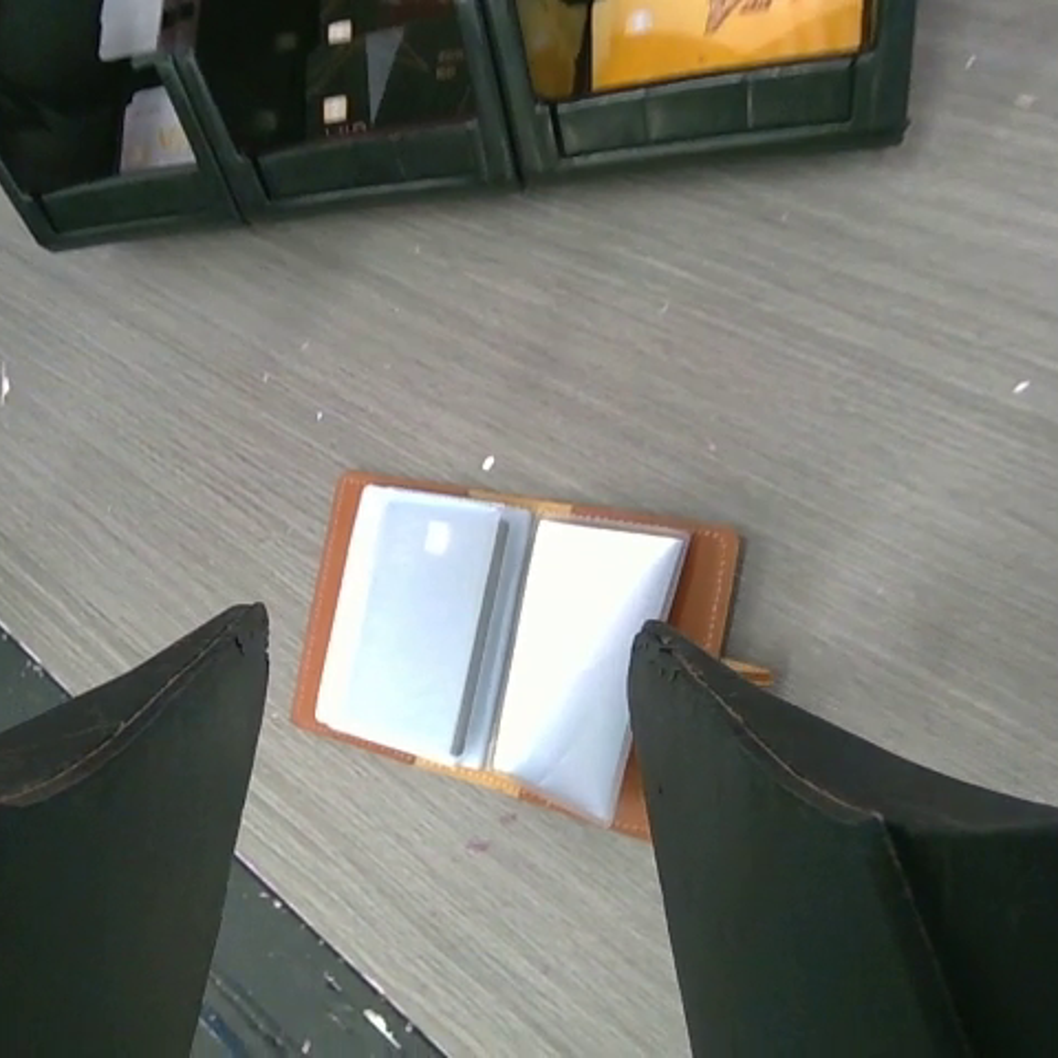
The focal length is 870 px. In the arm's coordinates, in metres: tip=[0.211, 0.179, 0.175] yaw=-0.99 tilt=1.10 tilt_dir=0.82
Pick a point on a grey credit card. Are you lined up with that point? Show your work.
Grey credit card: pixel (413, 618)
Spot straight below the gripper: (651, 656)
Gap right in the image ≈ -0.085 m
Gap up in the image ≈ 0.014 m
Image right, in the arm's axes = (cos(yaw), sin(yaw)) = (cos(-0.99), sin(-0.99)) = (0.549, -0.836)
Image up, in the arm's axes = (-sin(yaw), cos(yaw)) = (0.836, 0.549)
Move = gap right * image right + gap up * image up = -0.085 * (0.549, -0.836) + 0.014 * (0.836, 0.549) = (-0.035, 0.079) m
Target = tip + move = (0.211, 0.179) + (-0.035, 0.079) = (0.176, 0.258) m
Distance to move = sqrt((-0.035)^2 + 0.079^2) = 0.086 m
Lined up (within 0.02 m)? 0.086 >= 0.02, so no
